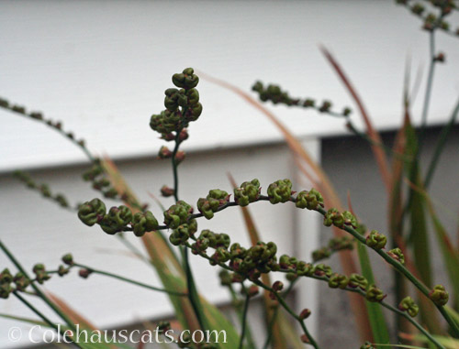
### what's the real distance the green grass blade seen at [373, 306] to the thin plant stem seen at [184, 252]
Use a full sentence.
Going straight from the green grass blade seen at [373, 306] to the thin plant stem seen at [184, 252] covers 10.4 cm.

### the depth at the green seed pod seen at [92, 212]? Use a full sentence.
The range from the camera to the green seed pod seen at [92, 212] is 25.4 cm.

